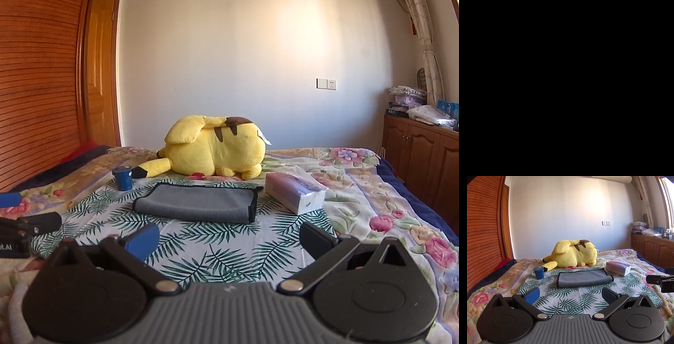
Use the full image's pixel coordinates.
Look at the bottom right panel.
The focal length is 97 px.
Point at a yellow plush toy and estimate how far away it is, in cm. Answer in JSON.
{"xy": [575, 253], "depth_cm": 78.0}
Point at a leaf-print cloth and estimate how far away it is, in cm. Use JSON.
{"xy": [565, 300], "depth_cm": 38.0}
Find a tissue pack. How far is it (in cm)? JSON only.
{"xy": [618, 268], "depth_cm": 55.2}
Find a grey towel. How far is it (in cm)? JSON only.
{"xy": [584, 278], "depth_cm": 52.8}
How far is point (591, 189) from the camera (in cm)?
141.7
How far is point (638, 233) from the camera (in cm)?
147.8
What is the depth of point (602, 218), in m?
1.63
